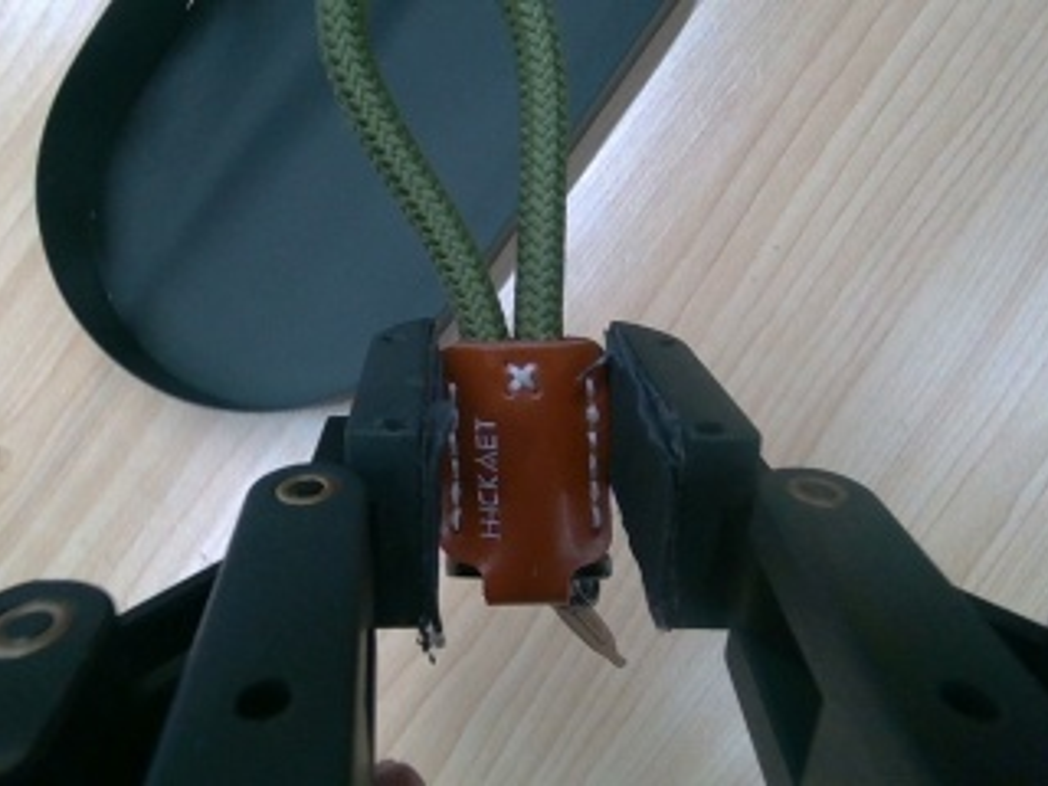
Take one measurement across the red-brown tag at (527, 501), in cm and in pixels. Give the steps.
Actual size ≈ 3.7 cm
Endpoints: (527, 342), (527, 600)
Size in the image = 600 - 342 = 258 px
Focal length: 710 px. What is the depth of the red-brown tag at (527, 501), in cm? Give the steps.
Depth = focal length · actual size / size in the image = 710 · 3.7 / 258 = 10.2 cm
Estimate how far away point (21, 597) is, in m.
0.062
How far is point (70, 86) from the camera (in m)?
0.238
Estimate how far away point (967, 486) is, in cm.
24.3
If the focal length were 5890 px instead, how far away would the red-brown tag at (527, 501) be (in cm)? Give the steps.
Depth = focal length · actual size / size in the image = 5890 · 3.7 / 258 = 84.5 cm
